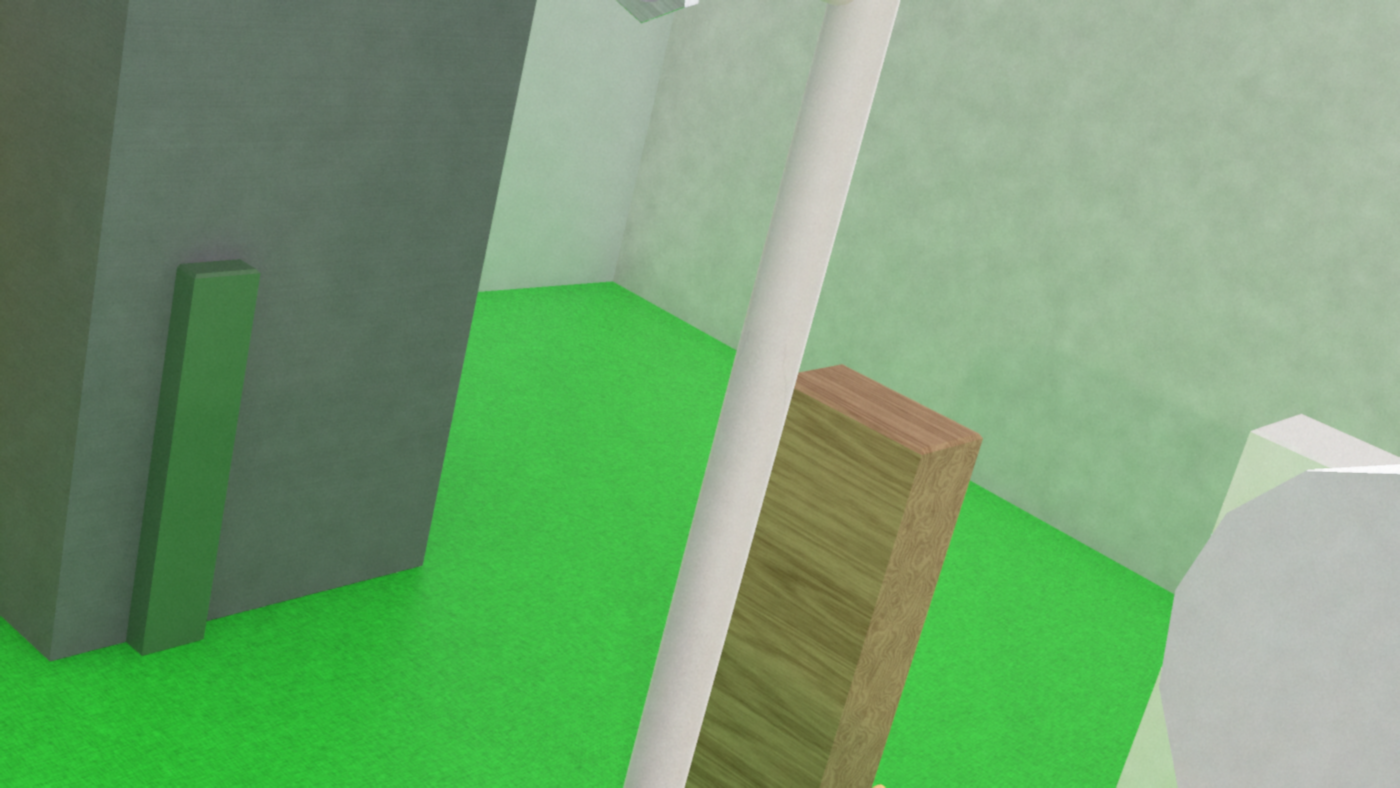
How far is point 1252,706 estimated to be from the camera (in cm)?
38.0

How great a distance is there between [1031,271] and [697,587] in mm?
3047

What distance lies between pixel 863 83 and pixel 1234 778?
8.23 inches

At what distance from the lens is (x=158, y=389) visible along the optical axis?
207.5cm

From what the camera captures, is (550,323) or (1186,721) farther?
(550,323)

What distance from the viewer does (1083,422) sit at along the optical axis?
126.19 inches

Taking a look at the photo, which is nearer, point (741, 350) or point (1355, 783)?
point (741, 350)

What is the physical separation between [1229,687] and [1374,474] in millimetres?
60

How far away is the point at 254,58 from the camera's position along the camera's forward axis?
198.5cm

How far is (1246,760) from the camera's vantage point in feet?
1.250

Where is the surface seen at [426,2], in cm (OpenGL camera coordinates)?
(-33.0, 47.2, -213.6)

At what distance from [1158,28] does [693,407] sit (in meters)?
1.093

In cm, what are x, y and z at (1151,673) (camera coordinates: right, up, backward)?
(71.3, -44.2, -280.1)

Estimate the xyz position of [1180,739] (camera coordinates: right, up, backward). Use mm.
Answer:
(107, -77, -396)

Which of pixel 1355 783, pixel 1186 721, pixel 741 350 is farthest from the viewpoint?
pixel 1186 721

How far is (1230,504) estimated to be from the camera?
1.859 m

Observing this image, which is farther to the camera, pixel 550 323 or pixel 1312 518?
pixel 550 323

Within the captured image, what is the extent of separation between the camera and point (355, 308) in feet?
7.396

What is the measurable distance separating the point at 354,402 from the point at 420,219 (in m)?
0.257

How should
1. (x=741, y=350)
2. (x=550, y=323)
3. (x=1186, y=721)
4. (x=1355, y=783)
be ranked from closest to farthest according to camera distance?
1. (x=741, y=350)
2. (x=1355, y=783)
3. (x=1186, y=721)
4. (x=550, y=323)

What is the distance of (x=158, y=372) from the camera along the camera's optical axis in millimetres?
2065

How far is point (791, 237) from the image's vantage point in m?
0.253

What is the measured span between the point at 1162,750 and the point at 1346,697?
1.663m
